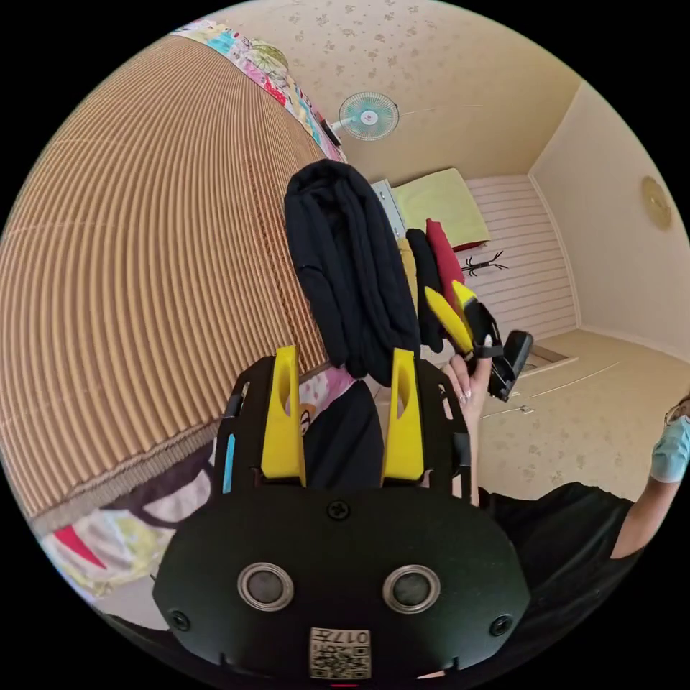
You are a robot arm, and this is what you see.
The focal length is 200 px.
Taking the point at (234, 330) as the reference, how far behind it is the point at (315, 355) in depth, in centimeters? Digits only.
8.9
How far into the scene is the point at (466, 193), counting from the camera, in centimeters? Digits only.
147.8
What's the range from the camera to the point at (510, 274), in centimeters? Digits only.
183.0
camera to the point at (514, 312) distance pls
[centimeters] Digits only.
190.1
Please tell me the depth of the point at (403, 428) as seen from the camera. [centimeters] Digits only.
7.6
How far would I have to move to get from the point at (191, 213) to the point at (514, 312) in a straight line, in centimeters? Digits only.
276.0
